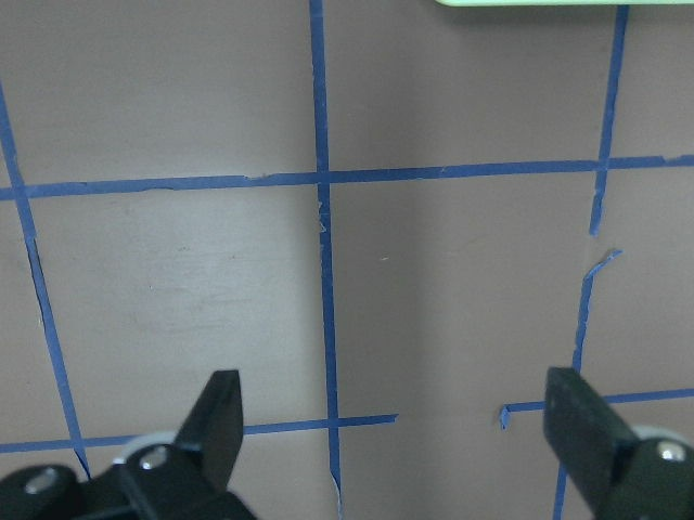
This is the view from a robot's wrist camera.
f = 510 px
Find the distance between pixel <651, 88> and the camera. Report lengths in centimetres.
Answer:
Around 41 cm.
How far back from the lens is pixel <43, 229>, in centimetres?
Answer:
It's about 41 cm away.
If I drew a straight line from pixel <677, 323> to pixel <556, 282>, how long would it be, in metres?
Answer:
roughly 0.14 m
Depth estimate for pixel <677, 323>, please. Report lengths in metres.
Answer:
Its depth is about 0.49 m.
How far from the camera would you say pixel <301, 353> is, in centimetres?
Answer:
46 cm.
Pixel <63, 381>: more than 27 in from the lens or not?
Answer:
no
